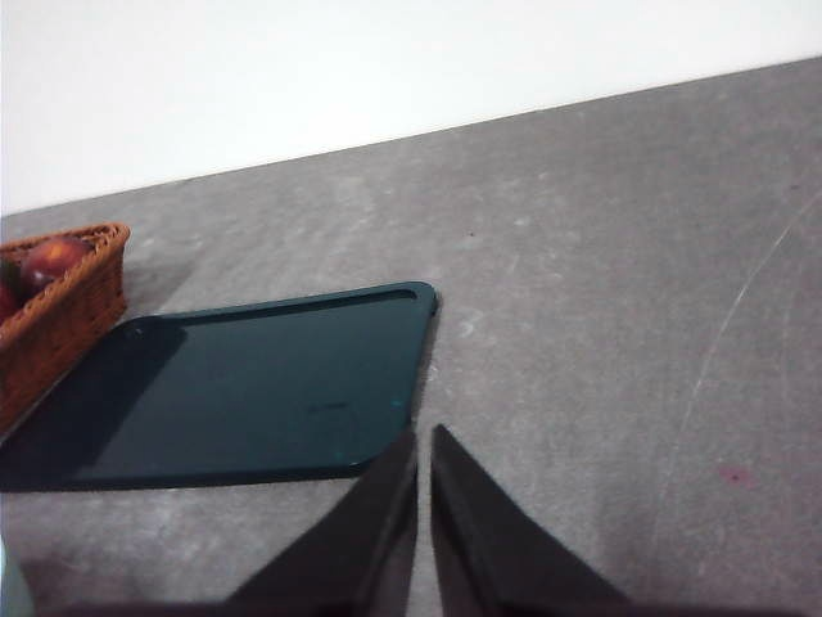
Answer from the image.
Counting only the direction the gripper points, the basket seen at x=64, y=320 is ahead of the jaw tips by 0.29 m.
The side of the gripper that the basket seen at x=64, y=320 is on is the left.
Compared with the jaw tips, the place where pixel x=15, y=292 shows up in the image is higher.
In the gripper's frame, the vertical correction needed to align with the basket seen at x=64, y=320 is 0.09 m down.
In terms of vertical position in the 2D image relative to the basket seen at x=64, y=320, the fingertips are further down.
